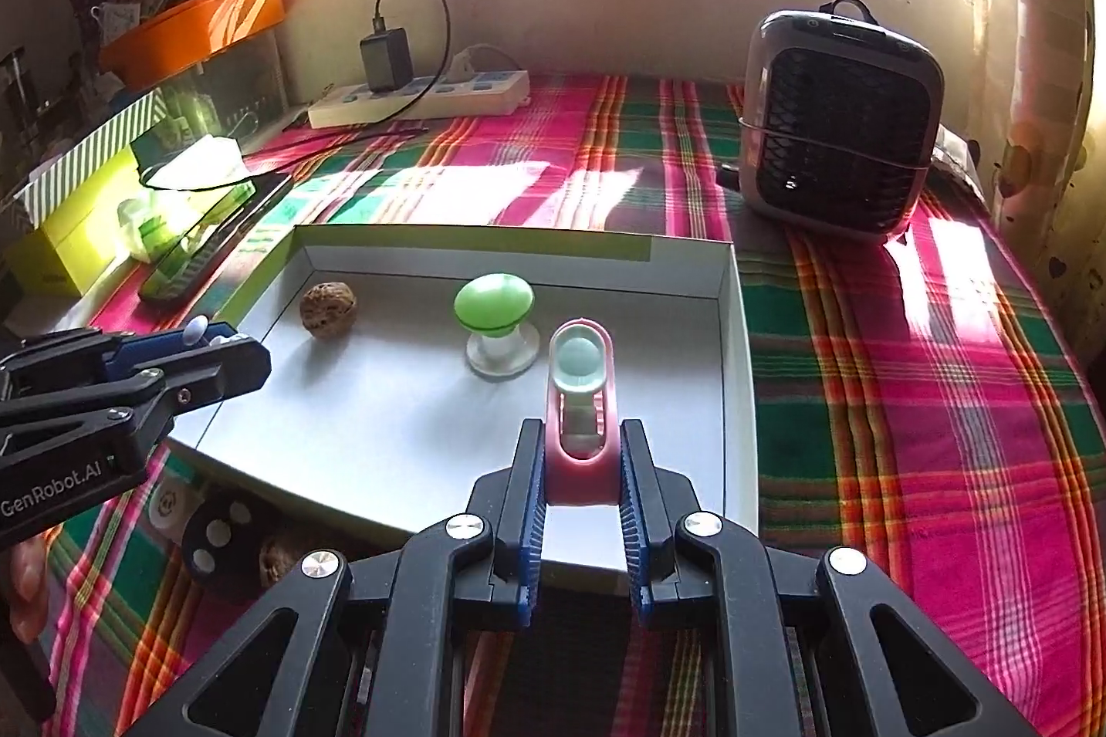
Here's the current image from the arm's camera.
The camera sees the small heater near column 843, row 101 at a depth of 206 mm.
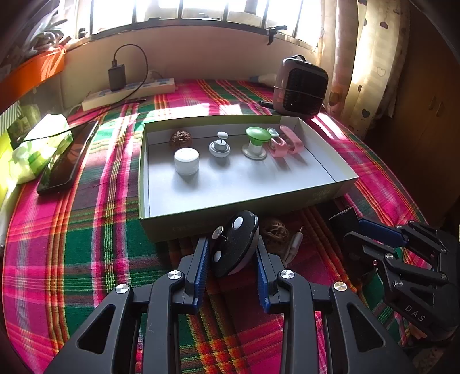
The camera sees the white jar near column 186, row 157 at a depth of 180 mm.
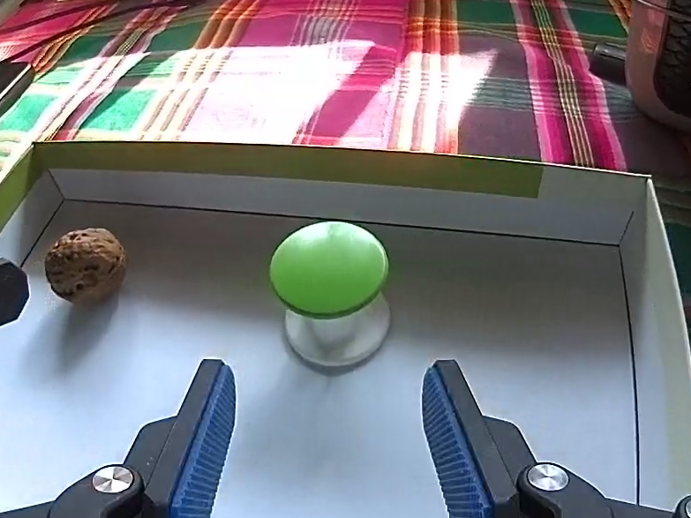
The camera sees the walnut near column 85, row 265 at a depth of 174 mm.
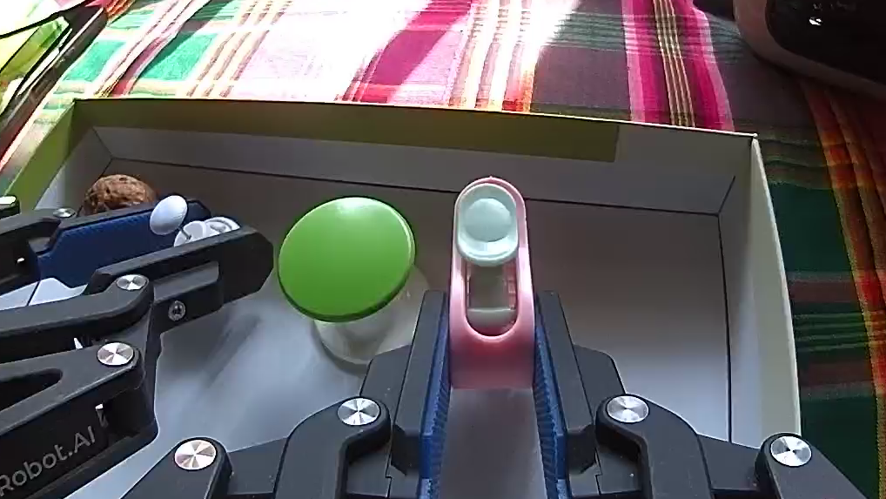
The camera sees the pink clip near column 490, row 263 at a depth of 115 mm.
